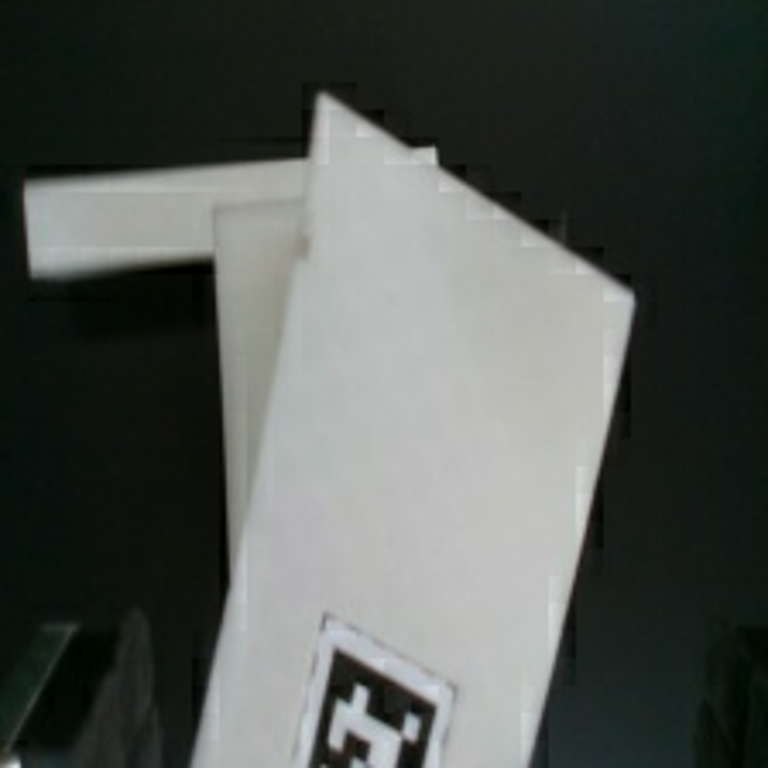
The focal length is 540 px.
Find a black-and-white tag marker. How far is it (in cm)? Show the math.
Location: (368, 704)
Opposite edges: (311, 691), (445, 720)
Size in pixels = √((445 − 311)² + (720 − 691)²) = 137 px
Physical size ≈ 2.4 cm
Distance from the camera = focal length × physical size ÷ size in pixels = 540 × 2.4 ÷ 137 = 9.5 cm
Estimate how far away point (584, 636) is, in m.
0.288
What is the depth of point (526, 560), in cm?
9.6
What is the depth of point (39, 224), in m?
0.216
